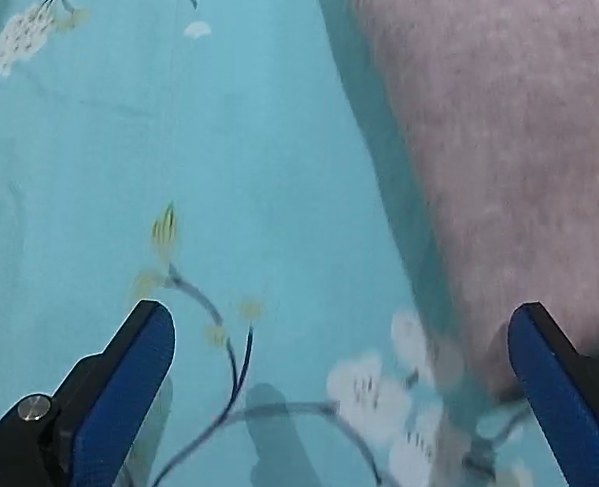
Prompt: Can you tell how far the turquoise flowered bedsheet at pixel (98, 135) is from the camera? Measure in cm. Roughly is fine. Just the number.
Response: 19

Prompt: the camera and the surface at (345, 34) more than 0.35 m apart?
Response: no

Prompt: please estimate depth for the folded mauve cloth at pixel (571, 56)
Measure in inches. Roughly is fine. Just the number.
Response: 5

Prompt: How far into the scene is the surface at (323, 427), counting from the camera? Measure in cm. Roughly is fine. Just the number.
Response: 14

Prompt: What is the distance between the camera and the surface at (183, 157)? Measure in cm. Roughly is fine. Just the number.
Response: 19

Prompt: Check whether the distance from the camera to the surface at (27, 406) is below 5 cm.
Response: no

